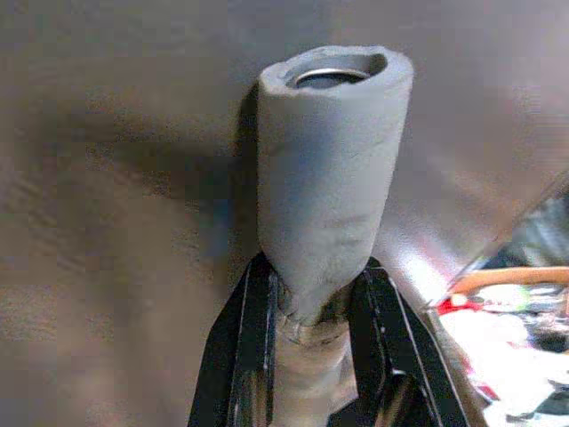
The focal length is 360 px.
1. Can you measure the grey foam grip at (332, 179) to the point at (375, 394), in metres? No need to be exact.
Roughly 0.04 metres in a straight line.
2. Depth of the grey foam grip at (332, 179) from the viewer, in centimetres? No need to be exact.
Depth: 7 centimetres.
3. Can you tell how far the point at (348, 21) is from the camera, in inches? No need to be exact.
It's roughly 3 inches from the lens.
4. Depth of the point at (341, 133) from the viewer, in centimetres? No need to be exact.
Close to 7 centimetres.
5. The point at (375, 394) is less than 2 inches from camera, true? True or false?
False
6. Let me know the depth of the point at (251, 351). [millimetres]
I'd estimate 68 millimetres.
